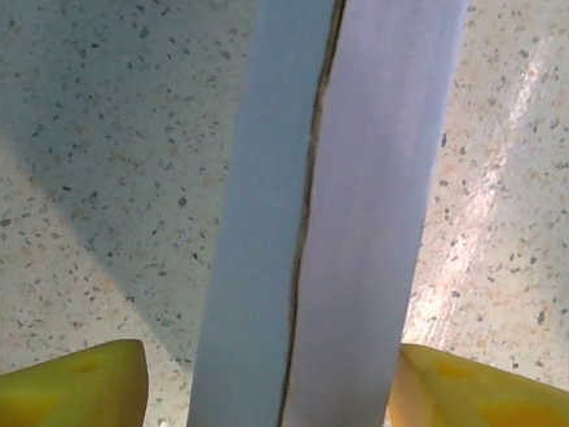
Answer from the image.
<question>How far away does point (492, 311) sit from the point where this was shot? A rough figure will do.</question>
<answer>22 cm</answer>
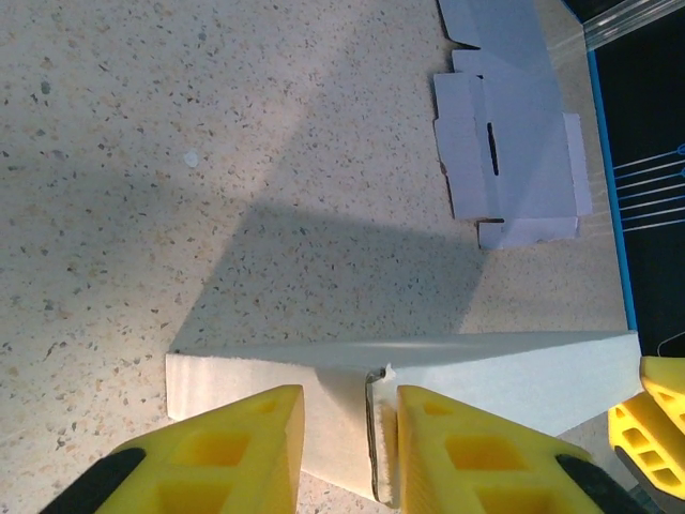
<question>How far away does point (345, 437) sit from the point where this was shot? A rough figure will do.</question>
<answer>9 cm</answer>
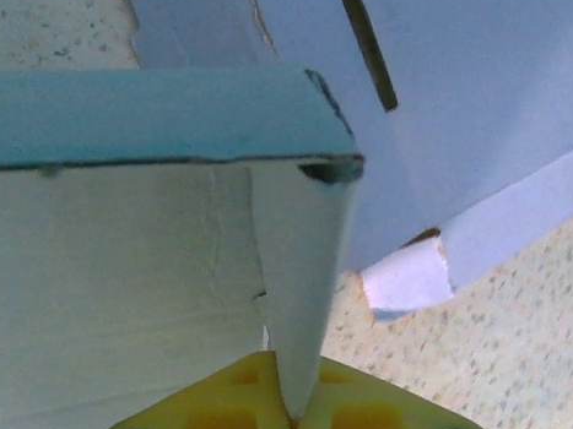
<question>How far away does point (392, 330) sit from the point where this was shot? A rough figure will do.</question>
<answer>16 cm</answer>
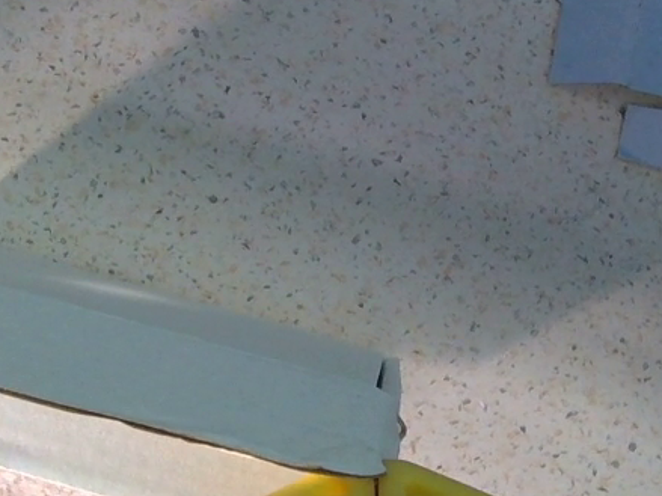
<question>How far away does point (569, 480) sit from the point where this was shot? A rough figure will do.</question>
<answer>23 cm</answer>
